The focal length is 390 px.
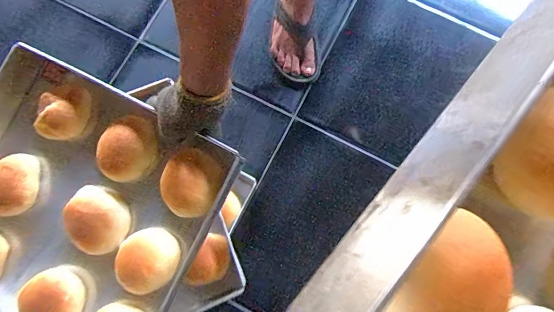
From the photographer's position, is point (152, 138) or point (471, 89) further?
point (152, 138)

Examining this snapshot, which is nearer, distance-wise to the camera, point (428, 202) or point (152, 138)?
point (428, 202)

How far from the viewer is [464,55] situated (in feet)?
3.011

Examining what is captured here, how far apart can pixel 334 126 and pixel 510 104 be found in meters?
0.666

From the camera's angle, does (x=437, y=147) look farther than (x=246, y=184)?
No

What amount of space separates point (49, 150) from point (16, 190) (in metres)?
0.077

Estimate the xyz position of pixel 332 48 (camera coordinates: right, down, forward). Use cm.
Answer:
(13.0, -25.4, 89.7)

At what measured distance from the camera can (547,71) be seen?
0.218 metres

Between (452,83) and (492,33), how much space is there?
6.77 inches

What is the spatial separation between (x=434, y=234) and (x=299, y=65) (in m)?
0.702

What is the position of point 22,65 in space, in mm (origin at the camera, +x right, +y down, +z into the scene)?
(-415, -149, 622)

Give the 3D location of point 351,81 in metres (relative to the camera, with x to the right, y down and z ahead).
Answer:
(0.176, -0.176, 0.902)

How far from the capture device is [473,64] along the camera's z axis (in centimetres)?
91.0

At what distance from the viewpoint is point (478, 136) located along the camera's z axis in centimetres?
22.9

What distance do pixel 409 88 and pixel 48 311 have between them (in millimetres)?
828

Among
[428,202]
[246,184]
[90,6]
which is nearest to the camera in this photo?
[428,202]

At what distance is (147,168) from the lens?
61.6 centimetres

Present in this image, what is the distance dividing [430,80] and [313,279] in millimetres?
785

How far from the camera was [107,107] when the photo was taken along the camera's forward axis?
2.222 ft

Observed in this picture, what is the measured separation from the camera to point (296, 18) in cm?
84.8

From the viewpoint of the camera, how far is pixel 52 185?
652mm

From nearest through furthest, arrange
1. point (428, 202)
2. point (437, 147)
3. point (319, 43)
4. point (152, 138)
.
point (428, 202)
point (437, 147)
point (152, 138)
point (319, 43)

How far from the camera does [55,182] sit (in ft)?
2.142
